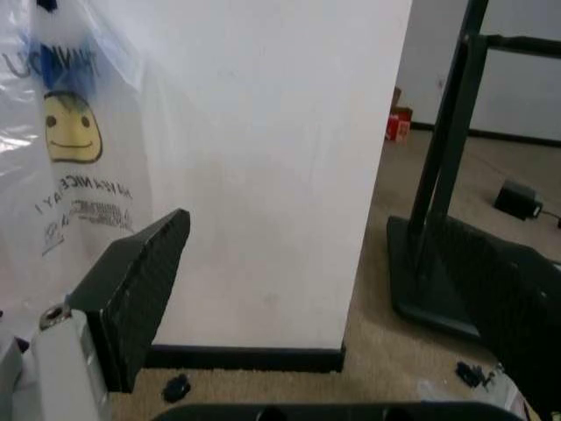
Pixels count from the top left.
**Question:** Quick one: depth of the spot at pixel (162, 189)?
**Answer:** 50.0 cm

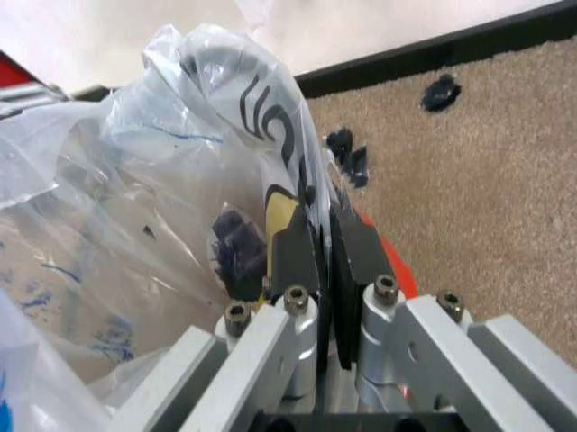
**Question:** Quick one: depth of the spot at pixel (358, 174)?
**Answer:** 50.5 cm

